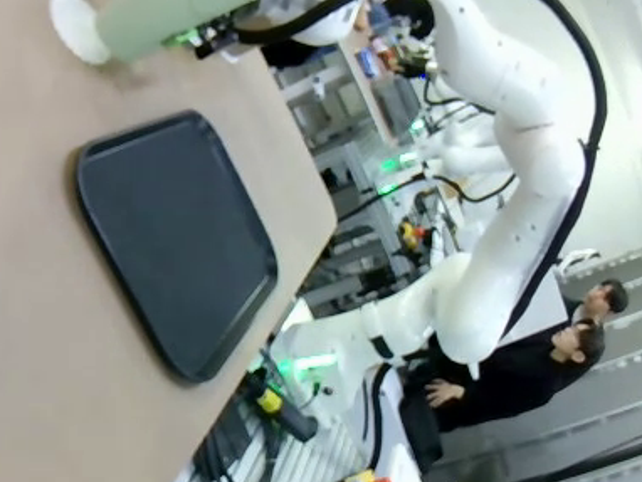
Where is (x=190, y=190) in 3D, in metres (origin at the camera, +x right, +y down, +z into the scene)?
(-0.154, -0.061, 0.718)

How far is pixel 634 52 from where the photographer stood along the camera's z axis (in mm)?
4344

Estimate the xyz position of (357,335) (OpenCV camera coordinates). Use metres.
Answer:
(0.067, 0.168, 1.097)

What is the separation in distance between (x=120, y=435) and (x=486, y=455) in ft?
13.629

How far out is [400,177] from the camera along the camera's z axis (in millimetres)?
2702

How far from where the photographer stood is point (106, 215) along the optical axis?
1.812ft

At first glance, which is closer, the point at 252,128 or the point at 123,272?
the point at 123,272

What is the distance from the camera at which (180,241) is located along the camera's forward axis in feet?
2.172

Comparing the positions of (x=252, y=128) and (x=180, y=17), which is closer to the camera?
(x=180, y=17)

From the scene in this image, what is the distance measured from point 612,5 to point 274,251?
4.693m

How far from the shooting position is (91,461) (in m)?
0.425

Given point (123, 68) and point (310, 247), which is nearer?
point (123, 68)

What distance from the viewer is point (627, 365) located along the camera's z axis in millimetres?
4176

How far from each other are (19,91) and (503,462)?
4.198 m

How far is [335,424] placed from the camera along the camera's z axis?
124.0cm

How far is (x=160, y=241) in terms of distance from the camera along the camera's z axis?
62.4 cm

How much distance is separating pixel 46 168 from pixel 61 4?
22.9 cm

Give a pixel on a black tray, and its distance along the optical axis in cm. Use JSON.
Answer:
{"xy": [173, 242], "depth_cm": 64.6}
